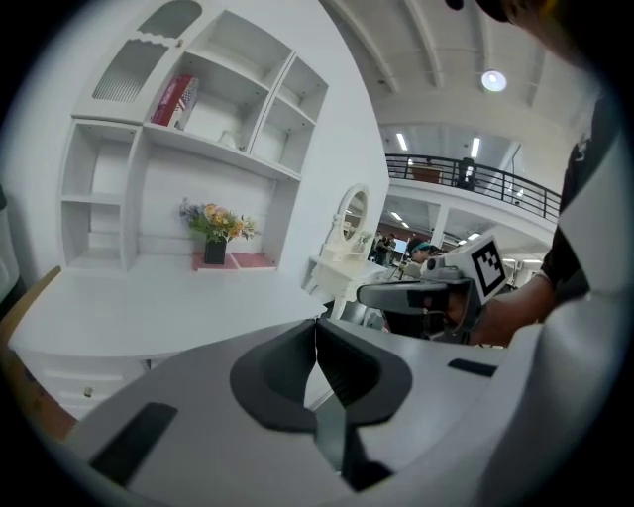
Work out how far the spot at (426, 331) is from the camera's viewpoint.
15 cm
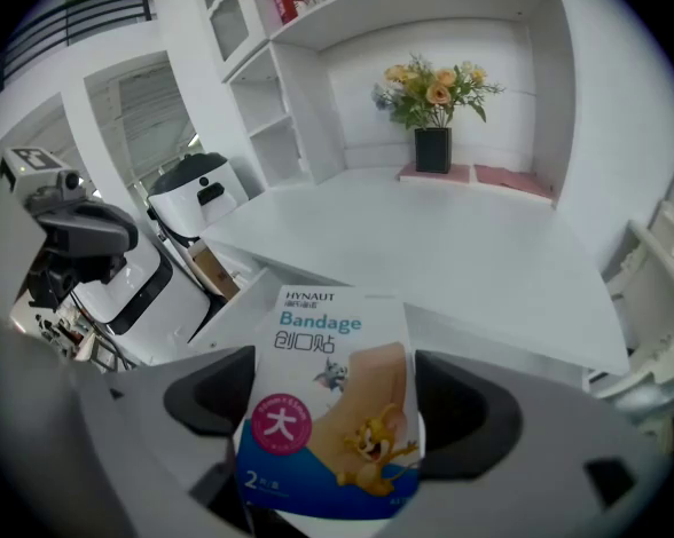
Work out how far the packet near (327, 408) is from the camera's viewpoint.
7 cm
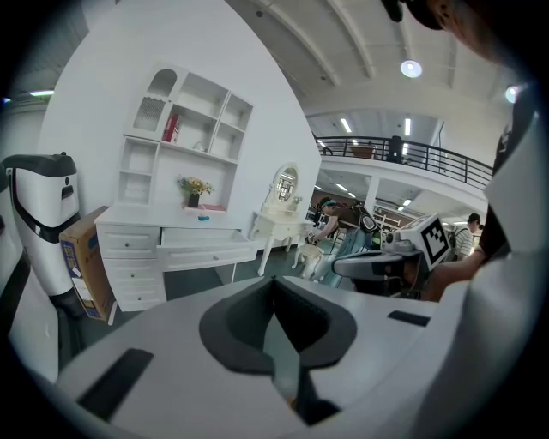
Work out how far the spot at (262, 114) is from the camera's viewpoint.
142 cm
